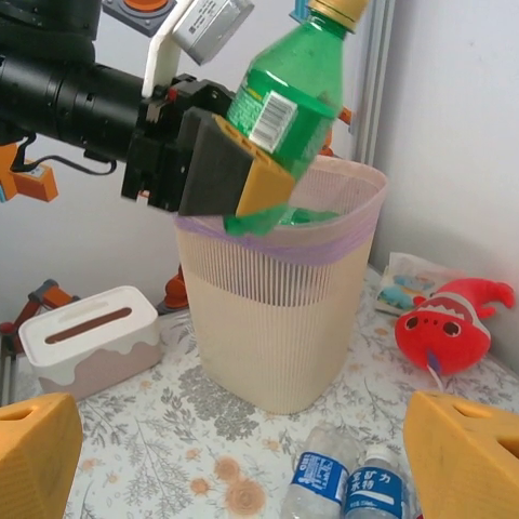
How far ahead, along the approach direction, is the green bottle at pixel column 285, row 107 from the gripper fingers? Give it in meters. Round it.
0.19 m
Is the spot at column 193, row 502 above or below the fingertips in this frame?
below
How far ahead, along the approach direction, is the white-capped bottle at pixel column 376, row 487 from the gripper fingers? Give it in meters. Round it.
0.22 m
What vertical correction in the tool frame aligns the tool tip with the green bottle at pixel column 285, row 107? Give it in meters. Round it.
0.04 m up
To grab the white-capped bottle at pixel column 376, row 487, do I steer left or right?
right
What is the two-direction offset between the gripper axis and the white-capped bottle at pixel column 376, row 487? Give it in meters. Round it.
0.14 m right; 0.33 m down
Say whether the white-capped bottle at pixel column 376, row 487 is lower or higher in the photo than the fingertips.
lower
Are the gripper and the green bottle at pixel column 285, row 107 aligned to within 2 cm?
no
